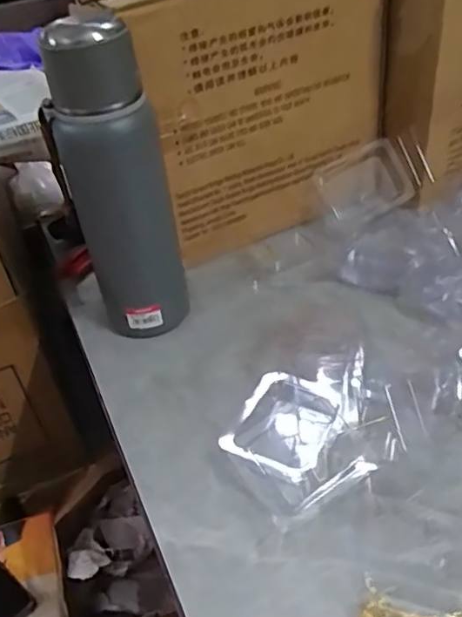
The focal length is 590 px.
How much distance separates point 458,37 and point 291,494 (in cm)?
46.5

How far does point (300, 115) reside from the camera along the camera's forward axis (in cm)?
62.0

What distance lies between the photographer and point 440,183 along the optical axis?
67.4 cm

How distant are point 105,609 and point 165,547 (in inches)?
14.88

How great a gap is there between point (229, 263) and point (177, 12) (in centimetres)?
26.4

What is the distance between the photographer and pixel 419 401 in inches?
18.61

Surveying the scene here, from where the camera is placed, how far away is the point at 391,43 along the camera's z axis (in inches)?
24.52

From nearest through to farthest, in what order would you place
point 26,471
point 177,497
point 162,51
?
1. point 177,497
2. point 162,51
3. point 26,471

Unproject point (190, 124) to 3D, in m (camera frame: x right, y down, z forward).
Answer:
(-0.039, -0.175, 0.561)

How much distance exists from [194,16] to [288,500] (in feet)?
1.321

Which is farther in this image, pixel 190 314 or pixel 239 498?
pixel 190 314

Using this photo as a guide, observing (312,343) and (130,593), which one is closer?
(312,343)

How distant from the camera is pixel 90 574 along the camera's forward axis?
0.669 m

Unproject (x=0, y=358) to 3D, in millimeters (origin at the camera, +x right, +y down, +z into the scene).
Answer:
(-277, 60, 704)

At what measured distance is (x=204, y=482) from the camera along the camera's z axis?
0.443 m

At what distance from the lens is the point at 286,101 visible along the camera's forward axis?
0.603 metres

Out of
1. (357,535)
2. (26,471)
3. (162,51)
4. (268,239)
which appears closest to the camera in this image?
(357,535)

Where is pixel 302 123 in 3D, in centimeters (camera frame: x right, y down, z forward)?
(7.5, -19.6, 62.7)

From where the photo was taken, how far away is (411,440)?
447mm

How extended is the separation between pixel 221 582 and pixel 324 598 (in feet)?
0.218

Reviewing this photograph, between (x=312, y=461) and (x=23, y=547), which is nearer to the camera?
(x=312, y=461)

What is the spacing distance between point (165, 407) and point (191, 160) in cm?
24.5

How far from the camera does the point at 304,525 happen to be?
1.332 ft
